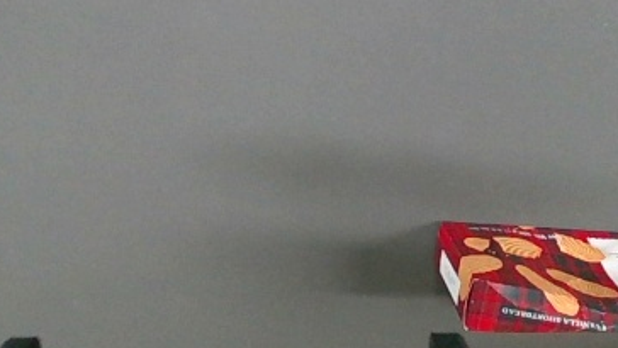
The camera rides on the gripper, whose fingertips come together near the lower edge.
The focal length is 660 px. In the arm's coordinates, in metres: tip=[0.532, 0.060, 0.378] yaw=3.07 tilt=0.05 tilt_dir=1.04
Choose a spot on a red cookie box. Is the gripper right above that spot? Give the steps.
Red cookie box: pixel (515, 279)
Where the gripper would land: (272, 99)
Gap right in the picture ~ 0.175 m
Gap up in the picture ~ -0.118 m
Picture right, in the arm's axes = (cos(yaw), sin(yaw)) = (cos(3.07), sin(3.07)) = (-0.997, 0.072)
Picture up, in the arm's axes = (-sin(yaw), cos(yaw)) = (-0.072, -0.997)
Move = gap right * picture right + gap up * picture up = 0.175 * (-0.997, 0.072) + (-0.118) * (-0.072, -0.997) = (-0.166, 0.130) m
Goal = tip + move = (0.532, 0.060) + (-0.166, 0.130) = (0.366, 0.190) m
Distance to move = sqrt((-0.166)**2 + 0.130**2) = 0.211 m
Lined up (within 0.02 m)? 0.211 >= 0.02, so no
